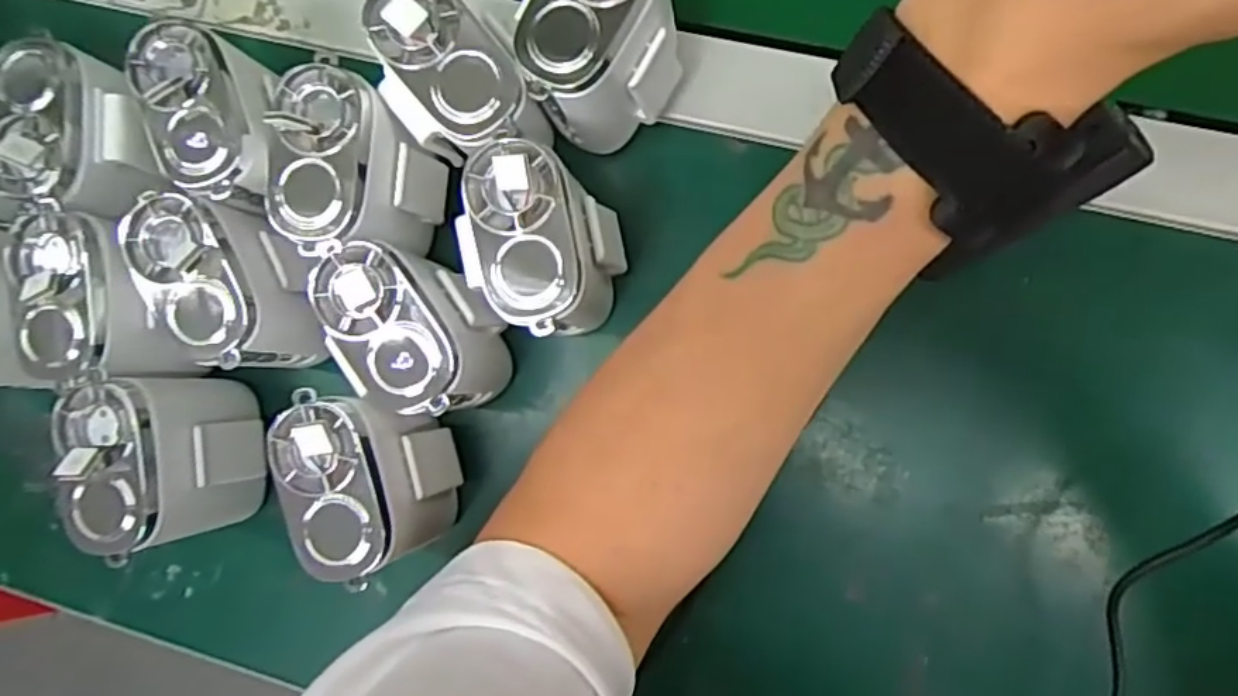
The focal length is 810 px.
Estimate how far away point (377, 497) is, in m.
0.30
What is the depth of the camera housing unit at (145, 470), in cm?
34.1
